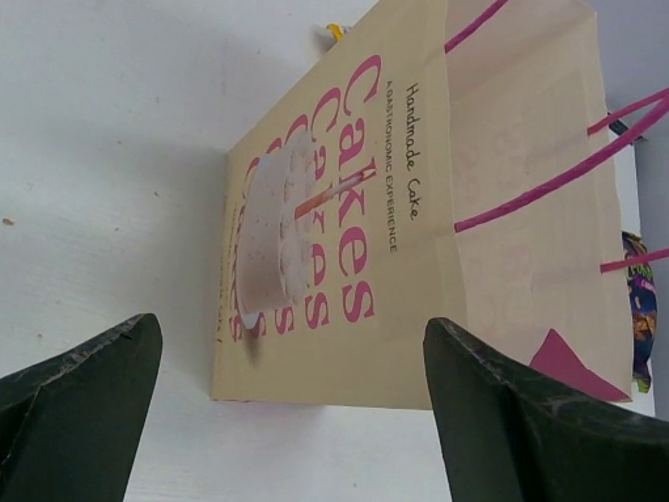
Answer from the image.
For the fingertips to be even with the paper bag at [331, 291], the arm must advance 3 inches.
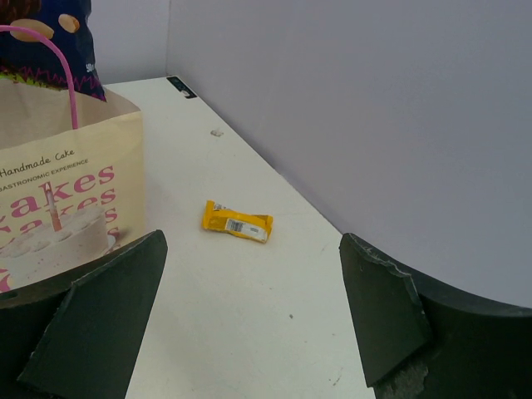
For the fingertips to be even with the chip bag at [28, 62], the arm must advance 7 inches.
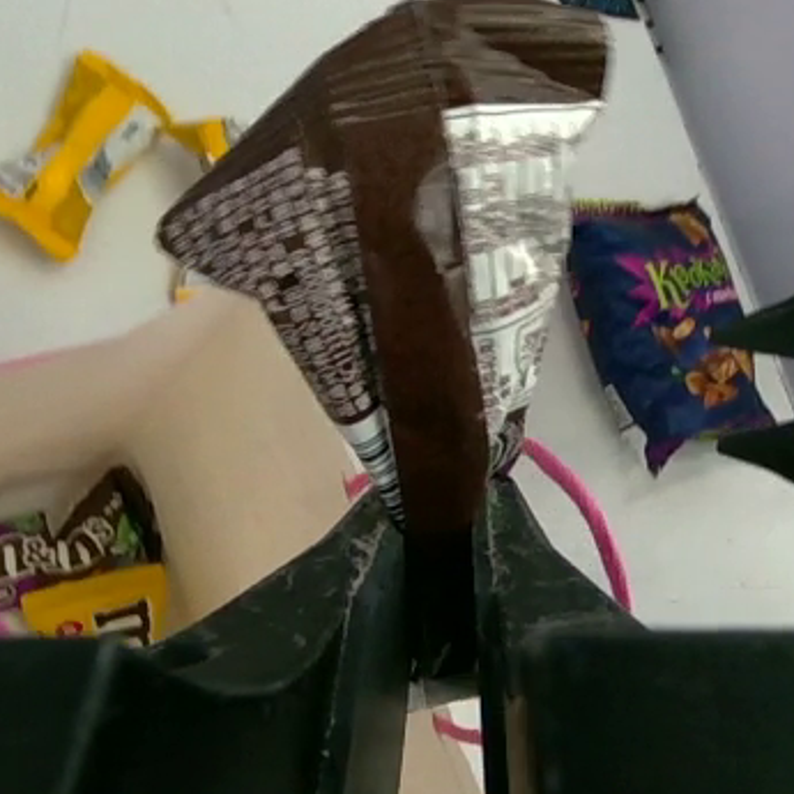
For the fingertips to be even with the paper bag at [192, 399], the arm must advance 5 inches.
